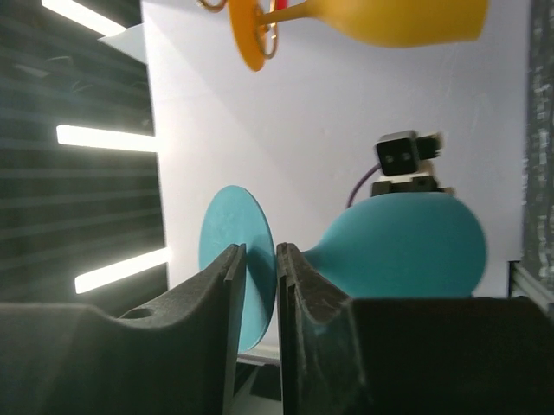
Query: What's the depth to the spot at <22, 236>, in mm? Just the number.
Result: 1758
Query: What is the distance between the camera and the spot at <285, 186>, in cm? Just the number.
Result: 90.3
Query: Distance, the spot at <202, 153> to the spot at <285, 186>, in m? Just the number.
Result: 0.266
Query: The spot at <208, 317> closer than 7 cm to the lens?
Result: no
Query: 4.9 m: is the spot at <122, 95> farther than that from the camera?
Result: no
